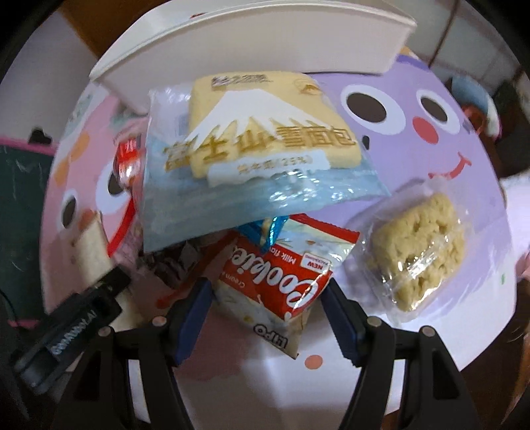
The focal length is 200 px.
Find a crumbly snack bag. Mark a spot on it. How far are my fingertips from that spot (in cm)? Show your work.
Where the fingertips would meet: at (267, 283), depth ≈ 12.9 cm
Crumbly snack bag: at (269, 291), depth ≈ 9.8 cm
Ahead = object depth − fingertip depth = 9.8 − 12.9 = -3.1 cm
Right of the fingertips ≈ 0.1 cm
Down from the fingertips ≈ -0.4 cm
Total distance = √(ahead² + right² + down²) = √((-3.1)² + 0.1² + (-0.4)²) = 3.1 cm
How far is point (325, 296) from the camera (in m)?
0.10
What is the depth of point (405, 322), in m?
0.11
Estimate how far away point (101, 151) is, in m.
0.17
